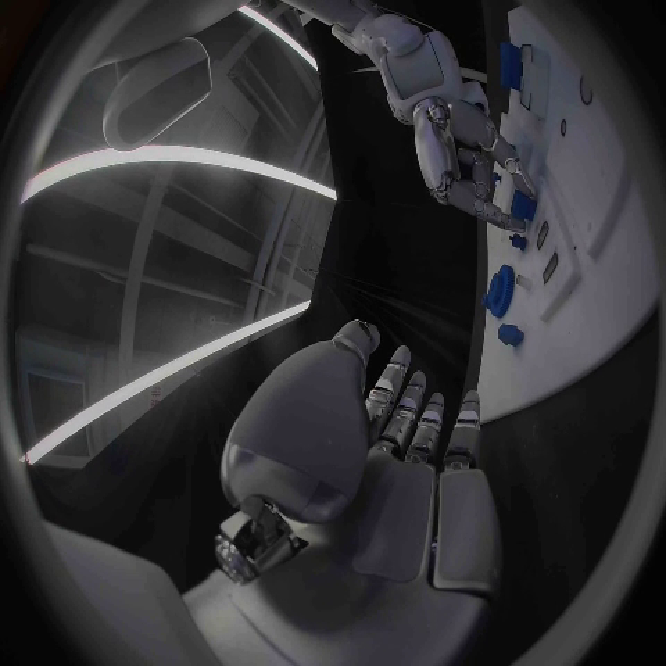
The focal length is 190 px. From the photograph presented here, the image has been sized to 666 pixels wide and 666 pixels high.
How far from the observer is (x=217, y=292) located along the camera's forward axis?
2.031 metres

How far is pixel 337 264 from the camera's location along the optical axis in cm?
156.6

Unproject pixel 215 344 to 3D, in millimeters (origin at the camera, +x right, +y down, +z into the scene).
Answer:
(-968, 61, 1332)

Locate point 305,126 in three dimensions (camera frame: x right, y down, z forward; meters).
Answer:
(-0.490, -2.701, 2.312)

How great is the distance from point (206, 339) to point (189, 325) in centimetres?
26.8

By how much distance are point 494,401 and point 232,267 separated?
8.436 ft

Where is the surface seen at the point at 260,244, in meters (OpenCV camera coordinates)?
(-1.059, -1.009, 2.383)

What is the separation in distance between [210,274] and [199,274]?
0.461 ft

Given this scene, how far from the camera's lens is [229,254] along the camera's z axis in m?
2.019

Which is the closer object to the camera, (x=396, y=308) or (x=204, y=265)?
(x=396, y=308)

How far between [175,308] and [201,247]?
62.2 centimetres

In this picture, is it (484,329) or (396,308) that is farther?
(396,308)

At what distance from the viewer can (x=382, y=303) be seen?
1.265m

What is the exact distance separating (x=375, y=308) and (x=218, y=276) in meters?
1.893

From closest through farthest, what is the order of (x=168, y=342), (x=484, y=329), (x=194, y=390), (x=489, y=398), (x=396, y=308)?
(x=489, y=398) → (x=484, y=329) → (x=194, y=390) → (x=396, y=308) → (x=168, y=342)

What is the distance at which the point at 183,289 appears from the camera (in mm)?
1662

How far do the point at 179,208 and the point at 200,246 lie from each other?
0.412 metres

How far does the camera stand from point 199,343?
1981mm

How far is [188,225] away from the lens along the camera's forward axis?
147.6 cm

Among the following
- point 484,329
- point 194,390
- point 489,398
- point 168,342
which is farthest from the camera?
point 168,342

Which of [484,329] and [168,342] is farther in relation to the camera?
[168,342]

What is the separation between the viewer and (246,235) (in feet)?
7.098

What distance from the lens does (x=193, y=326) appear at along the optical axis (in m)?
1.888
